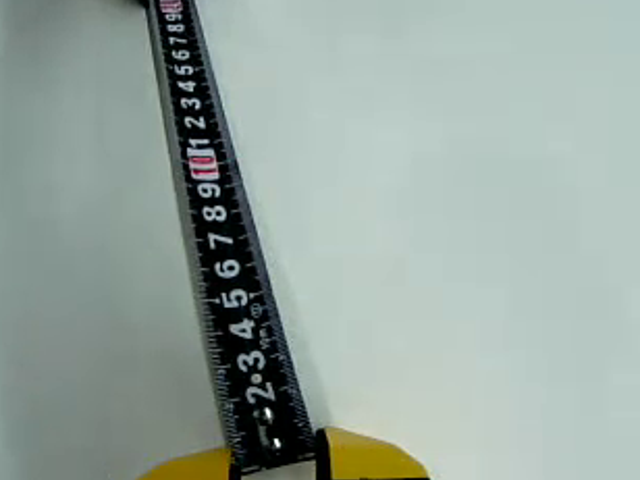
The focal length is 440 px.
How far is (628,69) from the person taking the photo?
187 millimetres

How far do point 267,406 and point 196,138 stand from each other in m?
0.096

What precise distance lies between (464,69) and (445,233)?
0.266 ft

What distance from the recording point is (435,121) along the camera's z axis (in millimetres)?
169

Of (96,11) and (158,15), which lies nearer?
(158,15)

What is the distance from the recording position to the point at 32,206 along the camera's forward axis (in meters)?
0.157

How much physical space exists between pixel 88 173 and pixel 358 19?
0.462ft

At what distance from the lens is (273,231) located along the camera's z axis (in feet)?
0.501

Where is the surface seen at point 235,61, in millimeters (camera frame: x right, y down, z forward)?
(-36, -79, 180)

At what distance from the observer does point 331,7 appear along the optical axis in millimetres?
193

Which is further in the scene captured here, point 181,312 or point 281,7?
point 281,7

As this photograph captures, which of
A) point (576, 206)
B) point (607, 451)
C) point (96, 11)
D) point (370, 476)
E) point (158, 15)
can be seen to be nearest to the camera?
point (370, 476)

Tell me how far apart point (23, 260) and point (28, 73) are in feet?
0.362

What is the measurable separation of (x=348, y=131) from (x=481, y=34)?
9.3 centimetres

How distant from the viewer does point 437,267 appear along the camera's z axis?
149 mm

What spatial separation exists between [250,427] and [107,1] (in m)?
0.231

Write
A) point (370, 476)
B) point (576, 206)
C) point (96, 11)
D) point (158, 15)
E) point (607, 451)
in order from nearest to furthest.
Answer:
1. point (370, 476)
2. point (607, 451)
3. point (576, 206)
4. point (158, 15)
5. point (96, 11)

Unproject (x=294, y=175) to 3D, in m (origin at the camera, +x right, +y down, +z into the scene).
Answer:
(-0.009, -0.024, 0.160)

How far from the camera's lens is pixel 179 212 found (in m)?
0.153

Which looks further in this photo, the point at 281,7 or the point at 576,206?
the point at 281,7

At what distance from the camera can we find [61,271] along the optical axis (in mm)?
147

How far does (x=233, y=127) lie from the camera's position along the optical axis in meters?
0.168

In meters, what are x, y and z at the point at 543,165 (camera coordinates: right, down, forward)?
(0.093, -0.030, 0.163)
